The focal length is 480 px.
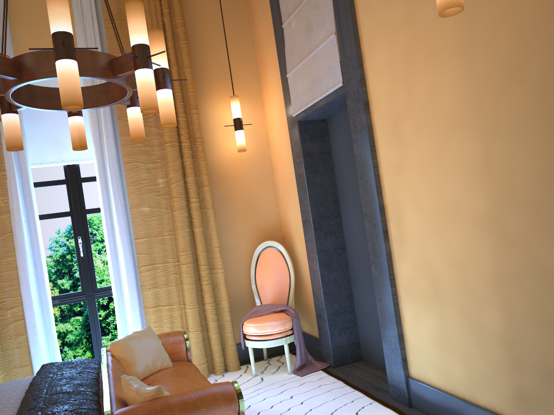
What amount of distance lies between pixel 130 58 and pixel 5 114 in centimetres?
89

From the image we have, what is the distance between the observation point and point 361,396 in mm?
3406

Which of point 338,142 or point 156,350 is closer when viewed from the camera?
point 156,350

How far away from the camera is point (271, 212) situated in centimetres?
488

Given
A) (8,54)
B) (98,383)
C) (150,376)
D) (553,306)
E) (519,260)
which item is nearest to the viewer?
(553,306)

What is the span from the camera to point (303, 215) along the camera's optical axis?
429 cm

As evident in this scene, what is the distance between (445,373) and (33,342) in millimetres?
3174

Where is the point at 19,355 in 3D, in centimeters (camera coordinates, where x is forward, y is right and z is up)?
(390, -210, -112)

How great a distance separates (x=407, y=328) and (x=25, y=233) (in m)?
3.10

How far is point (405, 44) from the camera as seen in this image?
2.74m

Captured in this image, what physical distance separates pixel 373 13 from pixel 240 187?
2.26 m

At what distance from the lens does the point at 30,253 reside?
3.99 m

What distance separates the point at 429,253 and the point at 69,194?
329 centimetres

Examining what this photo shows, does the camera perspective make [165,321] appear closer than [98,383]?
No

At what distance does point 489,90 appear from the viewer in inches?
87.6

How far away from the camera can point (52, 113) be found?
14.5 feet

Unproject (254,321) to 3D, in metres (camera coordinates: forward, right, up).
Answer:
(4.15, -0.19, -0.90)

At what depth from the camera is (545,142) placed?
6.54 feet

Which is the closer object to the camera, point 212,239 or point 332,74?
point 332,74

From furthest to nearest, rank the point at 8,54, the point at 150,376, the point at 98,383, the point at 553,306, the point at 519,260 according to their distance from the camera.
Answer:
the point at 8,54
the point at 150,376
the point at 98,383
the point at 519,260
the point at 553,306

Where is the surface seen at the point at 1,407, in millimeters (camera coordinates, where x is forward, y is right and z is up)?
(2566, -1472, -1019)

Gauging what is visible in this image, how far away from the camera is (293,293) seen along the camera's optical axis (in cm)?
454

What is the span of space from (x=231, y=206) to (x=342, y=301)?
1433mm
